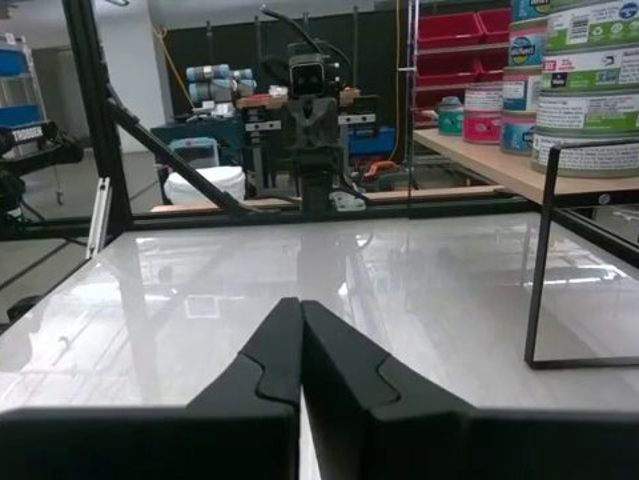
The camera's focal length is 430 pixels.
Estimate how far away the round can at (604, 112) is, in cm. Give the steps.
True size ≈ 2.9 cm
Endpoints: (603, 92), (605, 132)
Size in the image = √((605 − 603)² + (132 − 92)²) = 40 px
Depth = focal length × true size / size in the image = 430 × 2.9 / 40 = 31.2 cm
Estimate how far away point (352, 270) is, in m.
0.565
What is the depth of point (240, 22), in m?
4.698
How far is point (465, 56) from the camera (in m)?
3.984
